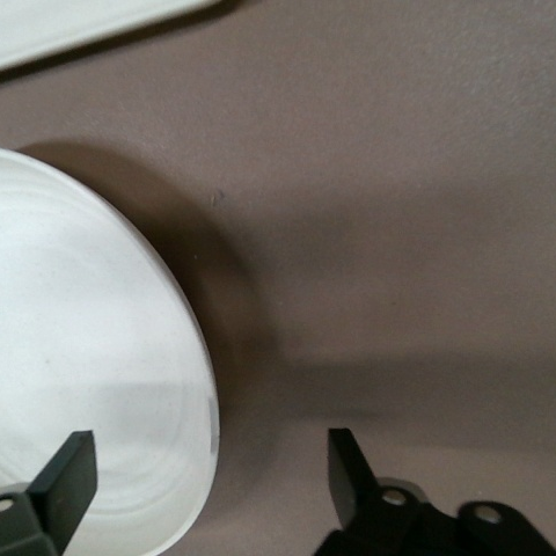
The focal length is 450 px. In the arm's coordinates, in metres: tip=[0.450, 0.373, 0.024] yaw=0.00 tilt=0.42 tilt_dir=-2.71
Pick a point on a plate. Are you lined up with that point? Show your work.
Plate: pixel (28, 323)
Spot straight below the gripper: (215, 438)
Offset right in the image ≈ -0.106 m
Offset up in the image ≈ 0.024 m
Image right, in the arm's axes = (cos(yaw), sin(yaw)) = (cos(0.00), sin(0.00)) = (1.000, 0.000)
Image up, in the arm's axes = (-sin(yaw), cos(yaw)) = (0.000, 1.000)
Move = offset right · image right + offset up · image up = -0.106 · (1.000, 0.000) + 0.024 · (0.000, 1.000) = (-0.106, 0.024) m
New position = tip + move = (0.450, 0.373) + (-0.106, 0.024) = (0.344, 0.397) m
Length of the move = √((-0.106)² + 0.024²) = 0.109 m
Lined up (within 0.02 m)? 0.109 ≥ 0.02, so no
